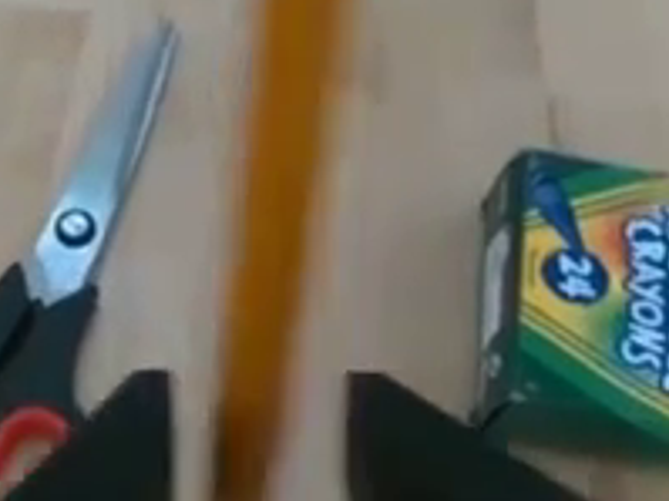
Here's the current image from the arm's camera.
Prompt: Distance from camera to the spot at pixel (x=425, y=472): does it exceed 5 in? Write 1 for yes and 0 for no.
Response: 0

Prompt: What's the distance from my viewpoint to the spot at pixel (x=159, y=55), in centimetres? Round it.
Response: 32 cm.

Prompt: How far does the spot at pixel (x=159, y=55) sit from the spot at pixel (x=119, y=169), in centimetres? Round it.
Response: 5 cm.

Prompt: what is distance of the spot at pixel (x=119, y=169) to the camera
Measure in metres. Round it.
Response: 0.30 m.

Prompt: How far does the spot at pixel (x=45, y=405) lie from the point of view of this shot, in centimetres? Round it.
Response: 25 cm.

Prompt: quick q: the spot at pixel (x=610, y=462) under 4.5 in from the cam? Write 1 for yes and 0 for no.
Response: 0

